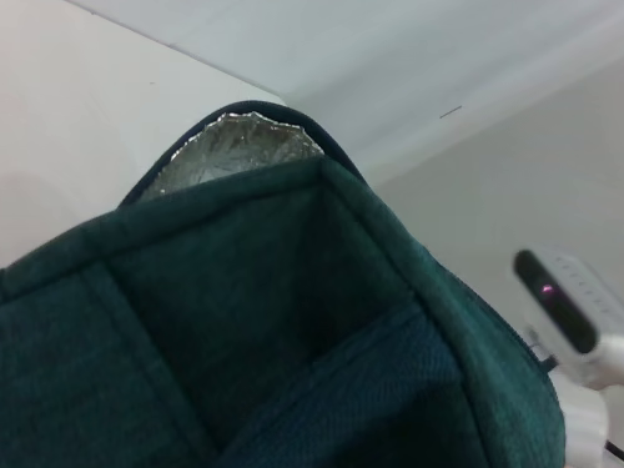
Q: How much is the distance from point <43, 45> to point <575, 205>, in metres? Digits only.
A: 1.35
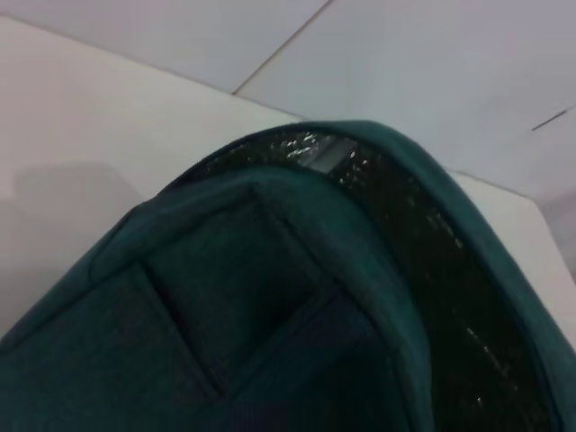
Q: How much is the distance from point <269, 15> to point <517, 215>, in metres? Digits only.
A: 0.58
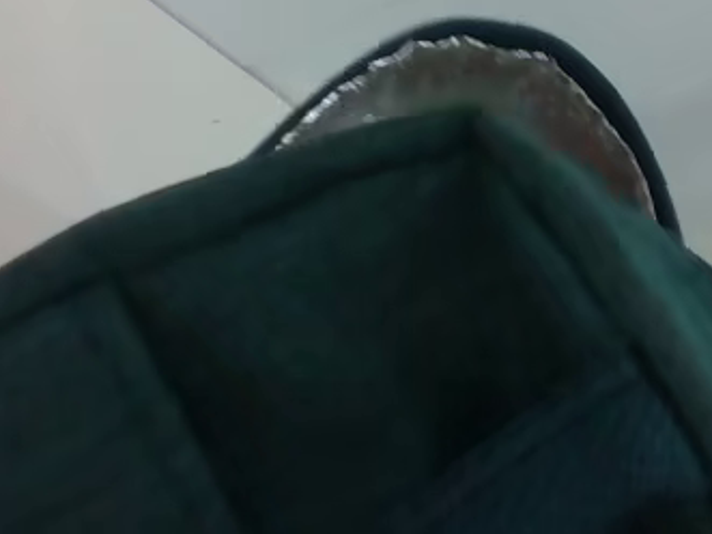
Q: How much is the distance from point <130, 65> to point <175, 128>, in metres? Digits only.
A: 0.03
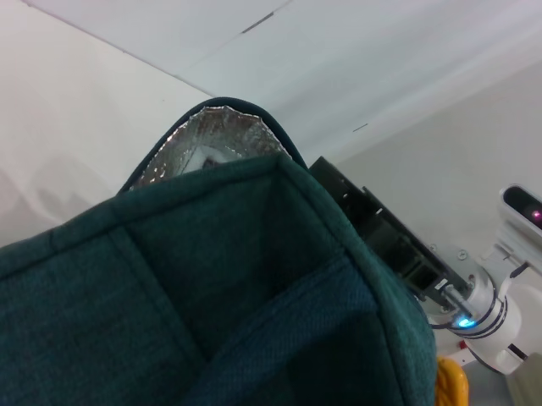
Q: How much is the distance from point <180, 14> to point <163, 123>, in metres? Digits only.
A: 0.12
